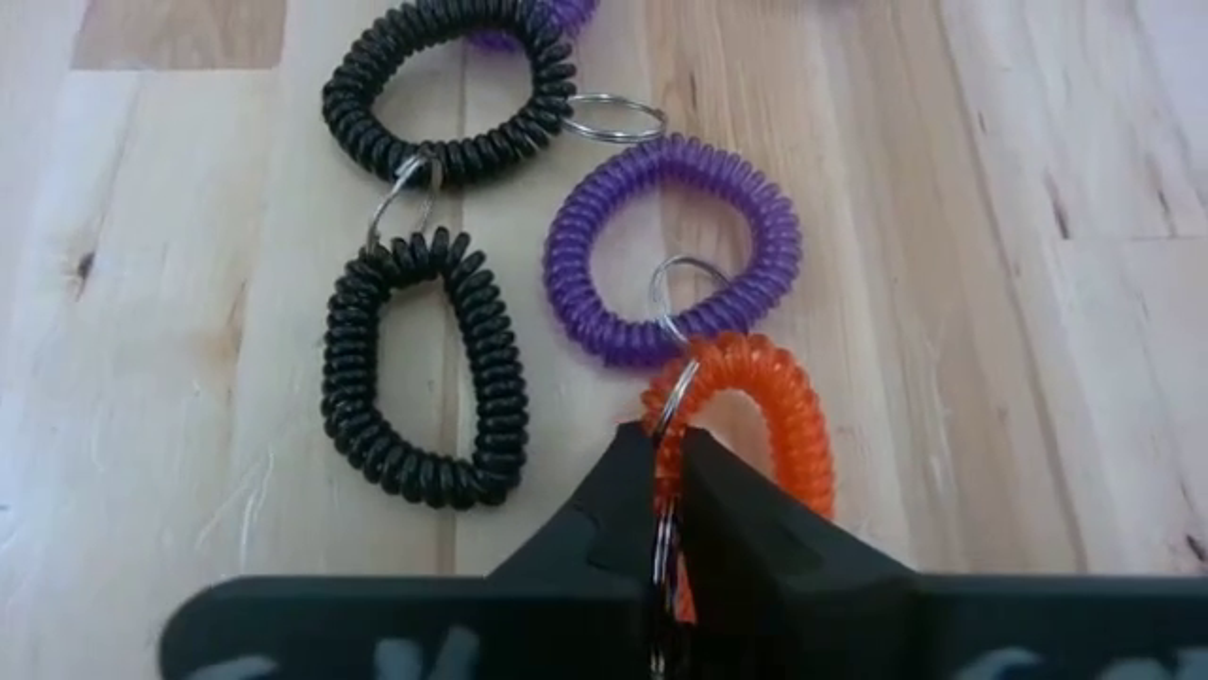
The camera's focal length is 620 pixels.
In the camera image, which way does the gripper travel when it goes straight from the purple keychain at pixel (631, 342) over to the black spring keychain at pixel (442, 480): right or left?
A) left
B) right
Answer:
A
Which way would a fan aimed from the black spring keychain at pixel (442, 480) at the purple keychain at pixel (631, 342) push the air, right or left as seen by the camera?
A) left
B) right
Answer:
B
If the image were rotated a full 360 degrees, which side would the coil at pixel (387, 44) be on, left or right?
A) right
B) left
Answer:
B
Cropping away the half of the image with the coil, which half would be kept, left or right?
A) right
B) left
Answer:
A
